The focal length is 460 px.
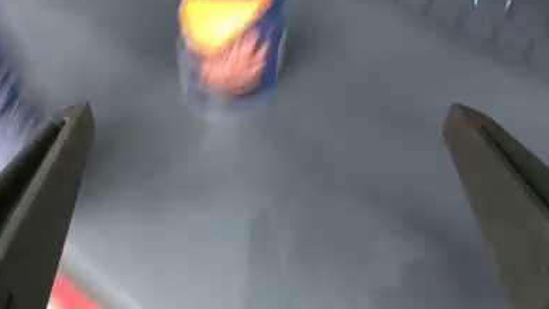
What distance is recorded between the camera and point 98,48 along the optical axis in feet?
1.04

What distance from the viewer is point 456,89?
331mm

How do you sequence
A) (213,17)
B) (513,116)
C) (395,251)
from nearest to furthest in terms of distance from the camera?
(213,17) → (395,251) → (513,116)

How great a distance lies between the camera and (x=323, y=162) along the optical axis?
0.29 meters

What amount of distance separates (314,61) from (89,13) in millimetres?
172

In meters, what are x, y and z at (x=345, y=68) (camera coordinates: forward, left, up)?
(0.327, -0.048, 0.061)

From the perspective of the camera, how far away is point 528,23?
0.32 metres

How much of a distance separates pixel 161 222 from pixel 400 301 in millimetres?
134

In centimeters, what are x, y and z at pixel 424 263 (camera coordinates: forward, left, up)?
(26.3, -8.0, -5.9)

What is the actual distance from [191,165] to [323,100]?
0.326 feet

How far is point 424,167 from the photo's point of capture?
0.967 feet

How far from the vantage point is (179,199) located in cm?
26.5

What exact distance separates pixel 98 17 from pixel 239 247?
207mm

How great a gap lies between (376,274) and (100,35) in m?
0.24

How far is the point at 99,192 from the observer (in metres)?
0.26

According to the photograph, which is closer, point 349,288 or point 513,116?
point 349,288

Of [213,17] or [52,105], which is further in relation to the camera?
[52,105]

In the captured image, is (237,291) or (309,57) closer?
(237,291)

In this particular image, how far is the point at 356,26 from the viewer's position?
34.9cm

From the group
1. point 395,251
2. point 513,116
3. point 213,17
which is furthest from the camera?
point 513,116

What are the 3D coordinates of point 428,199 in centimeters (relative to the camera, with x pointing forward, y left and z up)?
(28.4, -9.0, -2.6)

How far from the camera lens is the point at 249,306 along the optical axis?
0.24 meters

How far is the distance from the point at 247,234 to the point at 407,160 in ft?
0.37
